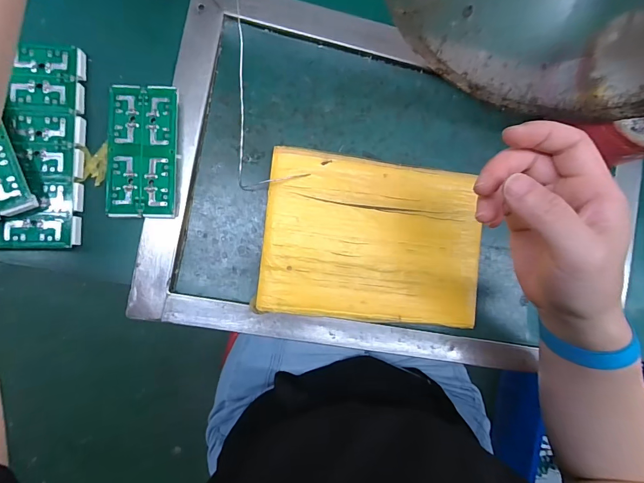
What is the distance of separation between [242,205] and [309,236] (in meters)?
0.07

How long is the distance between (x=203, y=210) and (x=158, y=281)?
7.0 centimetres

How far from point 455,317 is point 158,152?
0.29 metres

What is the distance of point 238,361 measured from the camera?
1.603 feet

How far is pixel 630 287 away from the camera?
36.3cm

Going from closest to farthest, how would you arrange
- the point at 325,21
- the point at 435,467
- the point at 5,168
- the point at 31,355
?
the point at 435,467 < the point at 5,168 < the point at 325,21 < the point at 31,355

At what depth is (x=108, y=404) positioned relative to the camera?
1.03 meters

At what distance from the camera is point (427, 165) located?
0.35m

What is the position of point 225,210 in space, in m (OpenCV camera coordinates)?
(-0.084, -0.027, 0.323)

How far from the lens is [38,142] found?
0.29 metres

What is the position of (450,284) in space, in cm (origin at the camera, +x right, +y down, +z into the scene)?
(11.8, 4.0, 33.6)

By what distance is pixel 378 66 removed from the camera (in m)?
0.34

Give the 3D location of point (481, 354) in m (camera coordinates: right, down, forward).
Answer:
(0.154, 0.109, 0.352)

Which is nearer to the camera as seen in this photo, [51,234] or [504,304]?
[51,234]

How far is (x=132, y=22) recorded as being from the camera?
31.4 cm

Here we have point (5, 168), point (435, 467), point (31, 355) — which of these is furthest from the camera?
point (31, 355)

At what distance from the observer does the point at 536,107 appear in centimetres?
32.5

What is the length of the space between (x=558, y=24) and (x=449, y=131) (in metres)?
0.12

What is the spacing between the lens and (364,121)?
342 mm

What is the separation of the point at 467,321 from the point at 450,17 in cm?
26.2

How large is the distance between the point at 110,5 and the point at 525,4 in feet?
1.14

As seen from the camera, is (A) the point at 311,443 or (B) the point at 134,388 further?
(B) the point at 134,388

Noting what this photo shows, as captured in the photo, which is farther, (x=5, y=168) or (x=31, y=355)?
(x=31, y=355)
